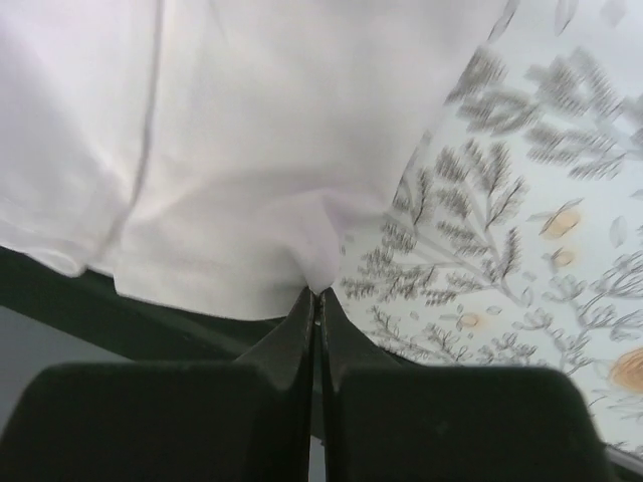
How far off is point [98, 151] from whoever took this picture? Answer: Somewhere near 17.6 cm.
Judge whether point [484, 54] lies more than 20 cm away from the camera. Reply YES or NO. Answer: NO
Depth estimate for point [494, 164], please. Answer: About 15.5 cm from the camera.
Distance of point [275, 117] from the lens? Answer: Estimated at 15.7 cm.
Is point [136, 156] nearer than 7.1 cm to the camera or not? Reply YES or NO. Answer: NO
